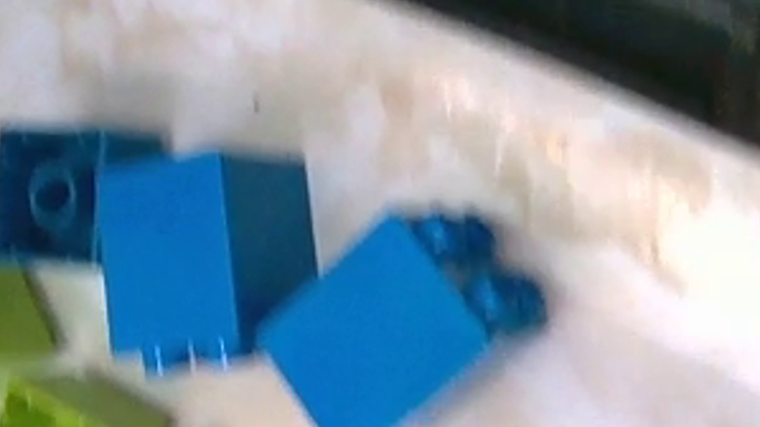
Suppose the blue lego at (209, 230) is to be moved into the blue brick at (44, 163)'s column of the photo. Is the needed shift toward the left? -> yes
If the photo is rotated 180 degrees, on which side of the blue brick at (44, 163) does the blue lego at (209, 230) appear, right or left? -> left
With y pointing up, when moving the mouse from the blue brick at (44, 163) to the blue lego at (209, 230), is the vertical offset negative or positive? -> negative
